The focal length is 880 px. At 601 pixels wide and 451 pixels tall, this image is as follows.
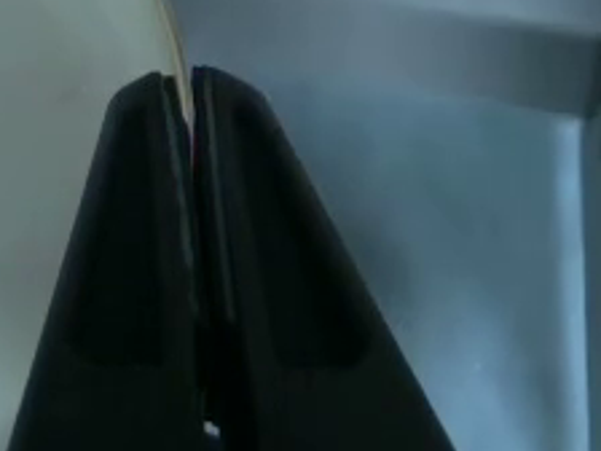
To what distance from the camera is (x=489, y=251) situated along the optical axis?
939 mm

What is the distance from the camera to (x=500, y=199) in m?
0.938

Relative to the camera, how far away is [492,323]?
0.941m

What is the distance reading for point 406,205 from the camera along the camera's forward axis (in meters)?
0.947

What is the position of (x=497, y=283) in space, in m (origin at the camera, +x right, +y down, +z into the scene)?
(0.189, 0.054, 0.940)

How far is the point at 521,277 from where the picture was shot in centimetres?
93.7

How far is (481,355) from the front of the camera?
942 millimetres

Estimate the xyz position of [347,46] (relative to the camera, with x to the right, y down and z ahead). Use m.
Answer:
(0.041, -0.164, 0.812)

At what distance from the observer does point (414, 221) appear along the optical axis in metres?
0.946

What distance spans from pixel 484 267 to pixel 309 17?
0.314m

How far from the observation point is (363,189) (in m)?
0.950

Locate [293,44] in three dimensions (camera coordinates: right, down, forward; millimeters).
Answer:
(-7, -168, 816)

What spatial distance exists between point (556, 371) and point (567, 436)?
0.199 feet

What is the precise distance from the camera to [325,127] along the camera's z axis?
3.122 ft
